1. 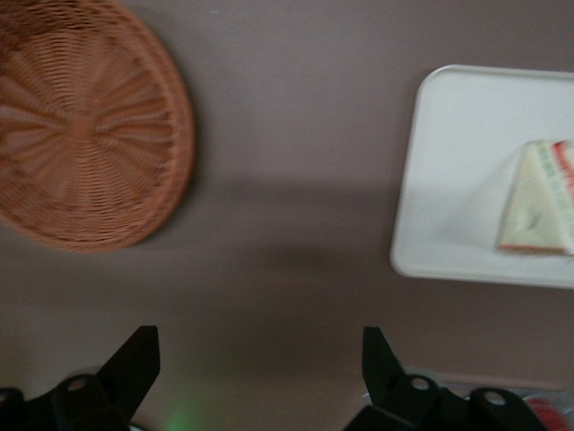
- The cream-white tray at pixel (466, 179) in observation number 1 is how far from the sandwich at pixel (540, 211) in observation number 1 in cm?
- 10.7 cm
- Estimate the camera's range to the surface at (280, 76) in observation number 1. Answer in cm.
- 41.0 cm
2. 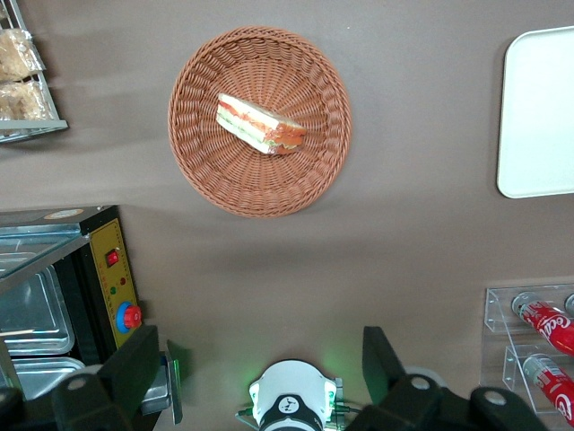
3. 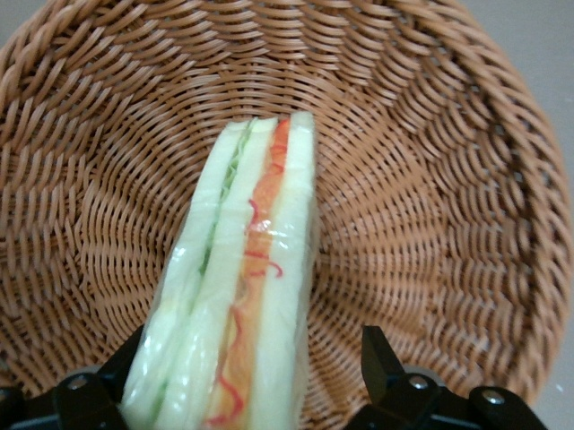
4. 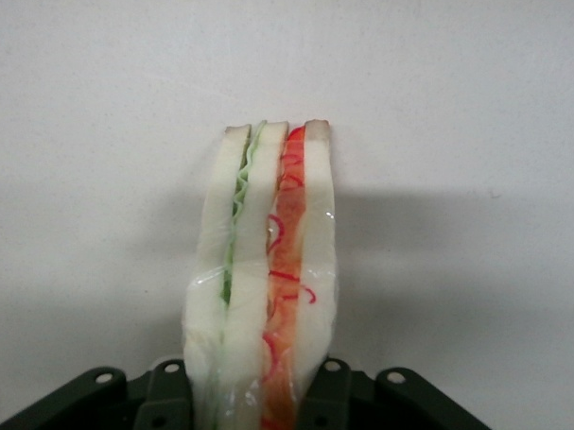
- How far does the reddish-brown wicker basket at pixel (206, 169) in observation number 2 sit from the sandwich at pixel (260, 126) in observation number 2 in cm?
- 16.2 cm
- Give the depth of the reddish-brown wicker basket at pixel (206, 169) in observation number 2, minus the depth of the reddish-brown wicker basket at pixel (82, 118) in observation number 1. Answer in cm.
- 18.8 cm
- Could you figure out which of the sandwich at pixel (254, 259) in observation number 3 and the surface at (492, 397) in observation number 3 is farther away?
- The sandwich at pixel (254, 259) in observation number 3
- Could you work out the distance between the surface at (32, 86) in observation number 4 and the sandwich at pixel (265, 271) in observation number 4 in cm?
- 14.2 cm
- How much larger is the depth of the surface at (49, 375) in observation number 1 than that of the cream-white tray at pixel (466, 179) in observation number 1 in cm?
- 11.2 cm
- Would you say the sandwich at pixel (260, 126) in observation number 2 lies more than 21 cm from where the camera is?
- Yes
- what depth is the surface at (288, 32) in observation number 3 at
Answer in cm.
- 17.0 cm
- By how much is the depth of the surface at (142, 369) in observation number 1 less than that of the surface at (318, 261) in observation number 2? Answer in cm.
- 53.9 cm
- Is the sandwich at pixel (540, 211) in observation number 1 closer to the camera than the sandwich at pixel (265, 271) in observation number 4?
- No
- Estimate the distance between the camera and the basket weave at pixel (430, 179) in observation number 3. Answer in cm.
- 19.1 cm
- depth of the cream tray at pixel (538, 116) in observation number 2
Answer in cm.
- 57.6 cm
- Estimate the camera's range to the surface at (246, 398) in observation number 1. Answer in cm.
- 55.8 cm
